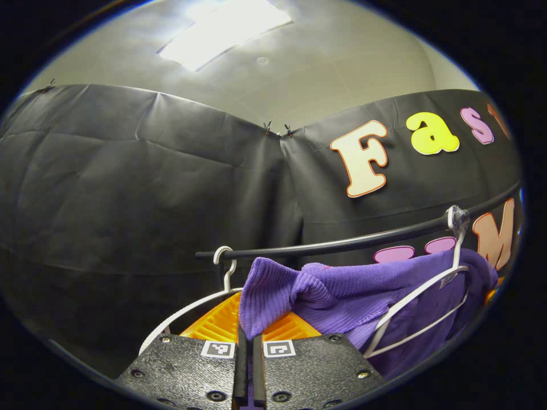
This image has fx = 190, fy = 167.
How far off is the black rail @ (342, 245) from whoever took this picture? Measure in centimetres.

The estimated depth of the black rail @ (342, 245) from the camera is 19.9 cm.

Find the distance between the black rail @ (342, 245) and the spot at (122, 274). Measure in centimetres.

Measured point to point, the black rail @ (342, 245) and the spot at (122, 274) are 39.2 cm apart.

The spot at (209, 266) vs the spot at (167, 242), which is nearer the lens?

Of the spot at (209, 266) and the spot at (167, 242), the shallower in depth is the spot at (167, 242).

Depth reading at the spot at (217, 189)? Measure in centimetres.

The spot at (217, 189) has a depth from the camera of 51.1 cm.

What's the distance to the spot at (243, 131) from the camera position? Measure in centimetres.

The spot at (243, 131) appears at a camera distance of 73.2 cm.

